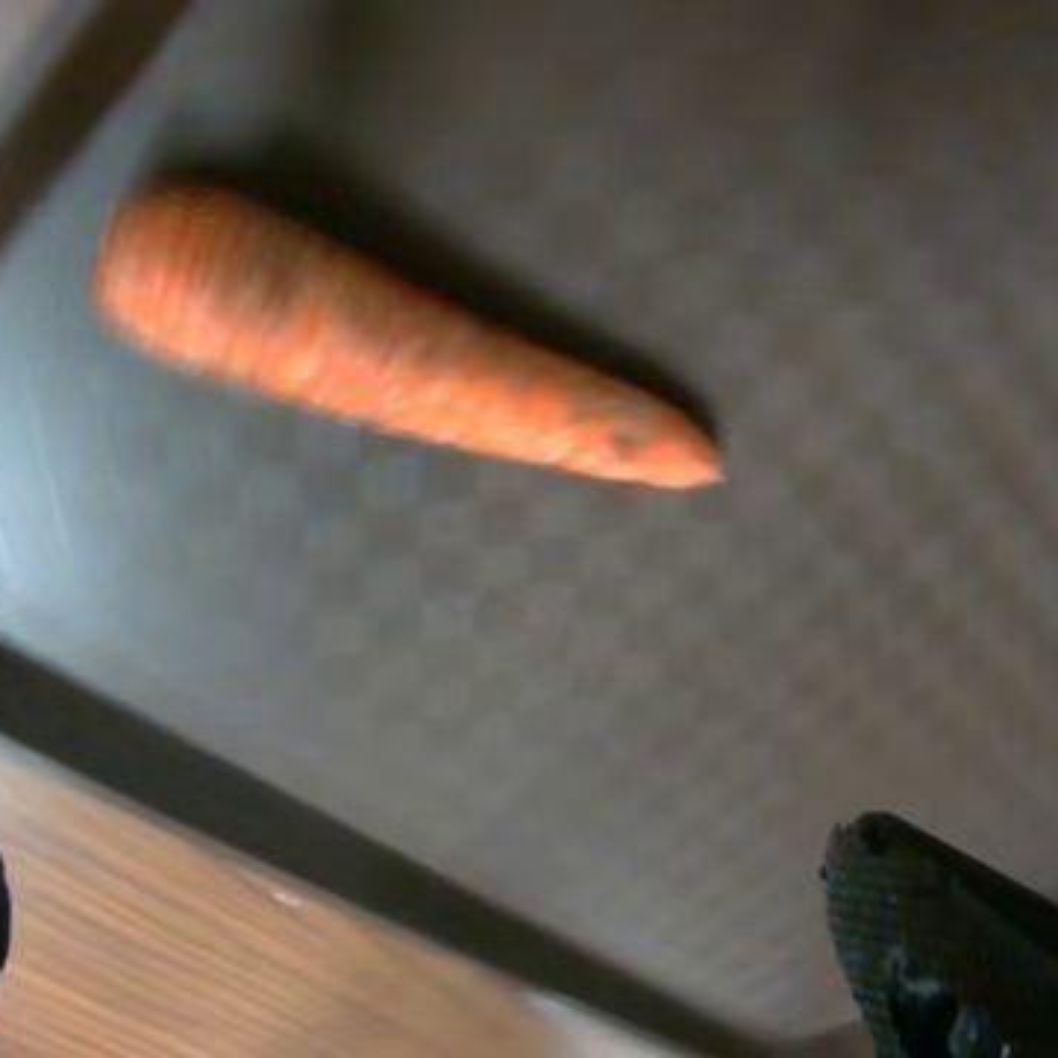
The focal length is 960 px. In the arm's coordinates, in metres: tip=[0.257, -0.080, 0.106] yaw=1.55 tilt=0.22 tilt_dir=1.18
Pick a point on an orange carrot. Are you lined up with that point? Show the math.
Orange carrot: pixel (274, 312)
Going straight down, the gripper lands at: (288, 411)
Offset right in the picture ≈ -0.004 m
Offset up in the picture ≈ 0.029 m
Picture right, in the arm's axes = (cos(yaw), sin(yaw)) = (cos(1.55), sin(1.55)) = (0.021, 1.000)
Picture up, in the arm's axes = (-sin(yaw), cos(yaw)) = (-1.000, 0.021)
Move = offset right × picture right + offset up × picture up = -0.004 × (0.021, 1.000) + 0.029 × (-1.000, 0.021) = (-0.029, -0.003) m
Target = tip + move = (0.257, -0.080) + (-0.029, -0.003) = (0.228, -0.083) m
Length of the move = √((-0.029)² + (-0.003)²) = 0.029 m
Lined up (within 0.02 m)? 0.029 ≥ 0.02, so no
